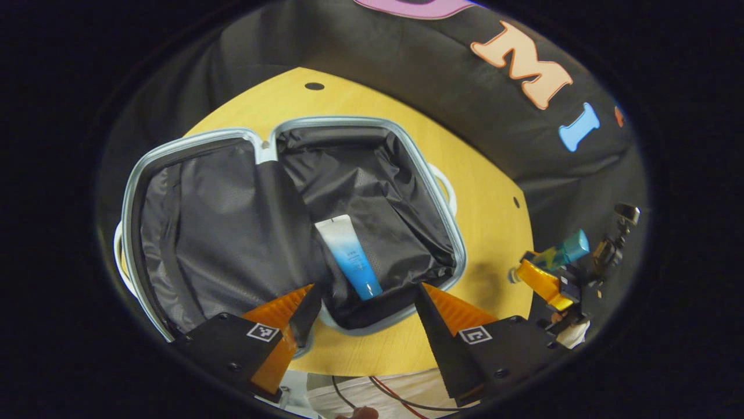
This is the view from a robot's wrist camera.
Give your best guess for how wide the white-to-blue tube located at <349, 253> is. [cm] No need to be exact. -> 4 cm wide.
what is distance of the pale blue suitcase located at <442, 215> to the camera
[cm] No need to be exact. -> It's roughly 28 cm from the lens.
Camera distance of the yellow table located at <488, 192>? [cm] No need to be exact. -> Somewhere near 52 cm.
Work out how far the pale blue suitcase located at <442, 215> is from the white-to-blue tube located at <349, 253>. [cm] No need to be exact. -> It comes to 16 cm.
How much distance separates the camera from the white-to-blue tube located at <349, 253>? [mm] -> Close to 232 mm.
